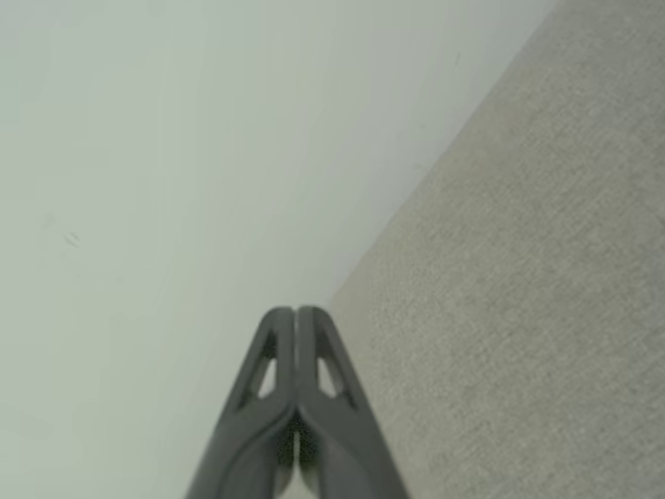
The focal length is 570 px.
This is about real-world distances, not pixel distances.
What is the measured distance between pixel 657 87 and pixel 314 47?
37.2 cm

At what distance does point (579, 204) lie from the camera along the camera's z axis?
0.850ft

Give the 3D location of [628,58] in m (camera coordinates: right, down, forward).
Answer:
(0.137, -0.089, 0.280)

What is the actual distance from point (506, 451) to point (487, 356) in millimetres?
49

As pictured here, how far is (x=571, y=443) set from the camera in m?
0.20

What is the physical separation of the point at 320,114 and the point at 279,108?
4.2 centimetres

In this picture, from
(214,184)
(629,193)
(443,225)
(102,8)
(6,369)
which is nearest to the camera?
(629,193)

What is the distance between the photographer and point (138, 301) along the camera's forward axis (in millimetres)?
717

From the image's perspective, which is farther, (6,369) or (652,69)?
(6,369)

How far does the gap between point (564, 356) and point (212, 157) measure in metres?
0.47

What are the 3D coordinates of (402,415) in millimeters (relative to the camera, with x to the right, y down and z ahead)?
(37, 89, 304)

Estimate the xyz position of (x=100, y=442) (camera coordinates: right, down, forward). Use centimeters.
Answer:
(-37.0, 30.7, 86.5)

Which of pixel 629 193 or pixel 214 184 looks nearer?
pixel 629 193

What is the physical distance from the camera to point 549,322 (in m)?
0.24

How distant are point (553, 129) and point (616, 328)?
0.441 feet

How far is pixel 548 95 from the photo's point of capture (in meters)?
0.33

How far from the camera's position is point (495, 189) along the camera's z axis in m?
0.33

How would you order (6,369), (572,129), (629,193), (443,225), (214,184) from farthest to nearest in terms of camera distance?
(6,369)
(214,184)
(443,225)
(572,129)
(629,193)

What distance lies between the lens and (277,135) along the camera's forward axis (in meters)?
0.61

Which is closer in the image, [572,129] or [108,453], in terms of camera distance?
[572,129]

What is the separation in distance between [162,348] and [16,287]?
200 mm

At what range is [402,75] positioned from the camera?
1.910ft

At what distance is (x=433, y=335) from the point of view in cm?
31.3
